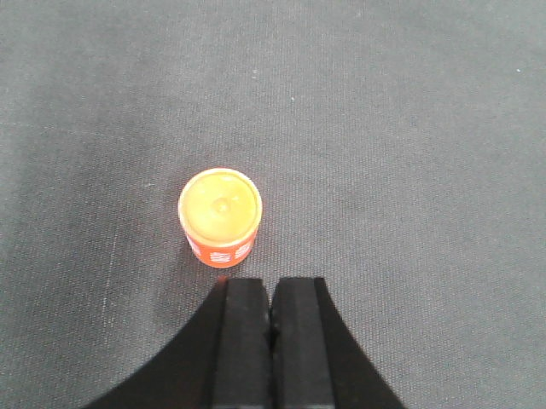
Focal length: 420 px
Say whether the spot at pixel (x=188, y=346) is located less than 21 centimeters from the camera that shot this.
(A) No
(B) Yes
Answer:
(B)
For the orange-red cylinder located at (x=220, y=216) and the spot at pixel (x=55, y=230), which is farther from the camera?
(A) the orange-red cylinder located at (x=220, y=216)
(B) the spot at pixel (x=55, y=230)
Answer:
(B)
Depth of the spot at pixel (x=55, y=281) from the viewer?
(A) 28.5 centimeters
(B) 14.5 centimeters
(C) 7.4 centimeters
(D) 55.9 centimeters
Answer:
(A)
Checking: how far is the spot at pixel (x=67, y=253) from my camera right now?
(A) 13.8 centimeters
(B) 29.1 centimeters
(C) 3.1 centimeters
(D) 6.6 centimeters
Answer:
(B)
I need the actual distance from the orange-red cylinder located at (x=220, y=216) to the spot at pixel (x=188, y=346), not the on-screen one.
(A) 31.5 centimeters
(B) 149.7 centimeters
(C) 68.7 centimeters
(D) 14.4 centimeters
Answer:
(D)
